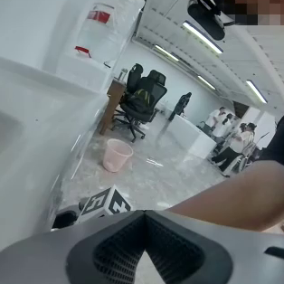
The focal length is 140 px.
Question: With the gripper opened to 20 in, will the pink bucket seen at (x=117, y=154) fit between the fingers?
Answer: yes

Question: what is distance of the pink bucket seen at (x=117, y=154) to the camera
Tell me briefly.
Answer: The pink bucket seen at (x=117, y=154) is at a depth of 1212 mm.

